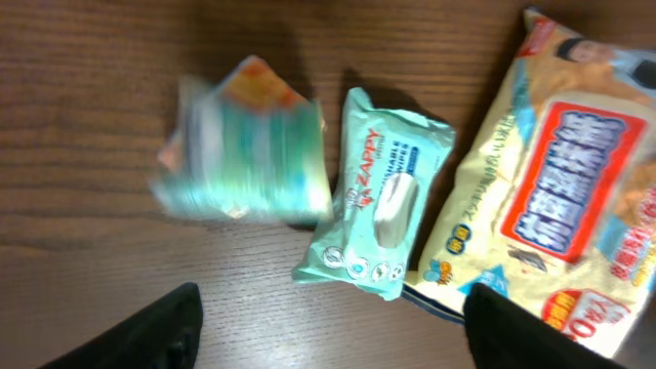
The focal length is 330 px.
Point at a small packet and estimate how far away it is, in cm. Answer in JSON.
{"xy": [240, 158], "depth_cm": 14.5}
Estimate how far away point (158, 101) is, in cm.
18.5
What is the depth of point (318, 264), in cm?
18.9
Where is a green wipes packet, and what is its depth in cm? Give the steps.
Position in the image: (397, 144)
Edge pixels: (349, 282), (403, 110)
Span in pixels = sqrt((403 - 349)^2 + (282 - 110)^2) = 180 px
Physical span: about 10.6 cm
Distance = focal length * physical span / span in pixels = 330 * 10.6 / 180 = 19.4 cm
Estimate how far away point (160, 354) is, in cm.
7.6
